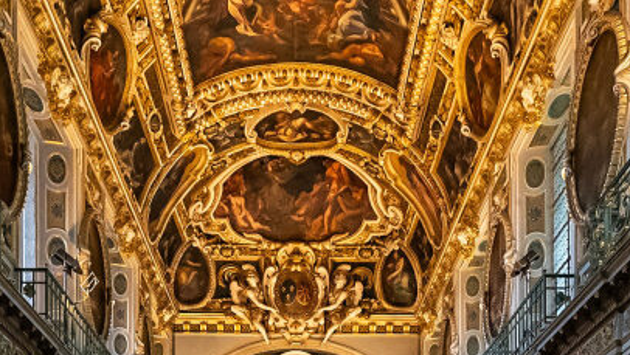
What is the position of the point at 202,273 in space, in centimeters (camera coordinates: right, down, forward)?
(-349, 299, 3843)

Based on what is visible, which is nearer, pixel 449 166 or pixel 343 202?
pixel 449 166

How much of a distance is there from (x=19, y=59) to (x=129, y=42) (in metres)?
6.01

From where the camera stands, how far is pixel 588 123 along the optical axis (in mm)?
16091

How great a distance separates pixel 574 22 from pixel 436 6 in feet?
20.3

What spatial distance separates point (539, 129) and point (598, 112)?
165 inches

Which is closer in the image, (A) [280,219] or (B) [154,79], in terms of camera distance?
(B) [154,79]

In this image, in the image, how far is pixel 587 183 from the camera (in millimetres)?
16076

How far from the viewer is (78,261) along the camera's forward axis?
2071 cm

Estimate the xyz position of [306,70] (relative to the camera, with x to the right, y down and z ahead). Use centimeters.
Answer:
(-21, -257, 2962)

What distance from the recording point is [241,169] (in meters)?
36.1

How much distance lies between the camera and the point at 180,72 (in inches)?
1068

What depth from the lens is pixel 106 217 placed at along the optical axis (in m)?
24.9

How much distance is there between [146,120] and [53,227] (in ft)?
23.5

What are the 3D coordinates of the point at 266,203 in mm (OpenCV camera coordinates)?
(-1476, 794, 37321)

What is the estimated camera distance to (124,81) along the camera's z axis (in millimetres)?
23491

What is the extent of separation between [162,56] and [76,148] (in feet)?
15.9

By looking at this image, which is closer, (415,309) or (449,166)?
(449,166)

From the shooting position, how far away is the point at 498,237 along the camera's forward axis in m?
23.3

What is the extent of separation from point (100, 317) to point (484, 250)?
26.8 feet

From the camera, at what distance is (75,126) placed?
20.7m

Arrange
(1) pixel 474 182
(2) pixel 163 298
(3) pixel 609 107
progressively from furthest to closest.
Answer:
(2) pixel 163 298, (1) pixel 474 182, (3) pixel 609 107

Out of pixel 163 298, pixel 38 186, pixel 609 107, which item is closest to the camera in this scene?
pixel 609 107
